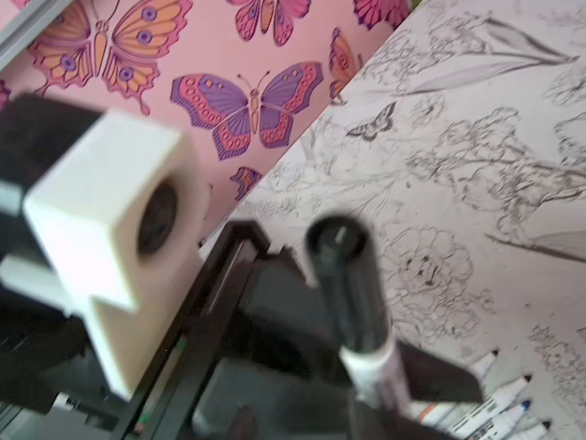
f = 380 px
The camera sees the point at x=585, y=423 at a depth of 28.4 cm.
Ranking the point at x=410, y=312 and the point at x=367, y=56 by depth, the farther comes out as the point at x=367, y=56.
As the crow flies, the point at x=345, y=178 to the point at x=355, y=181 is 1.9 cm.
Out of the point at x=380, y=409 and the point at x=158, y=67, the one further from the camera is the point at x=158, y=67.
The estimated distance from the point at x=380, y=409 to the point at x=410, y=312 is 31.8 cm.
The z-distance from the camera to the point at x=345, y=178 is 57.1 cm.
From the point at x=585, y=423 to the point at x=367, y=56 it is 68.7 cm.
